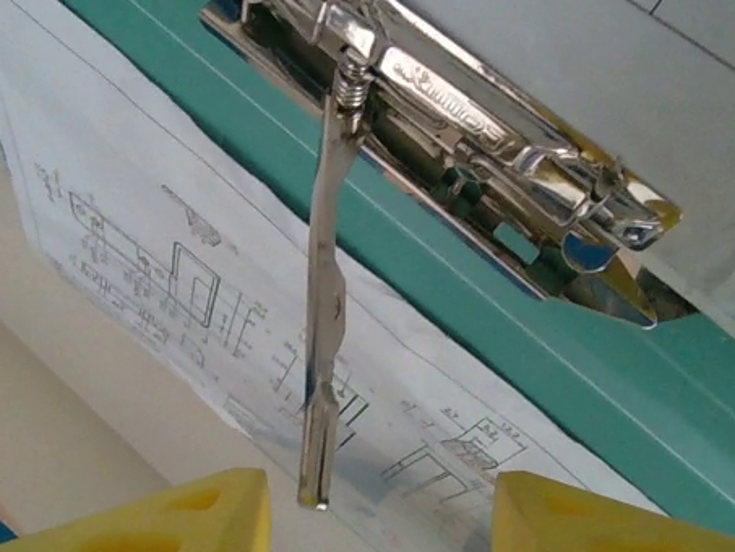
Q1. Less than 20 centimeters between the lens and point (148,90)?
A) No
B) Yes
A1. B

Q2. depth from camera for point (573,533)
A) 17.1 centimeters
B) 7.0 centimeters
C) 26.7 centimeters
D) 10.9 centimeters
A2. B

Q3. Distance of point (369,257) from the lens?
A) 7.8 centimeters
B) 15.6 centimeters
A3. B

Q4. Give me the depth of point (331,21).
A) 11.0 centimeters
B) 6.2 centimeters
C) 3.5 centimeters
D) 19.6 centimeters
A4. A

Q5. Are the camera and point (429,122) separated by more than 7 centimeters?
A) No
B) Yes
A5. B

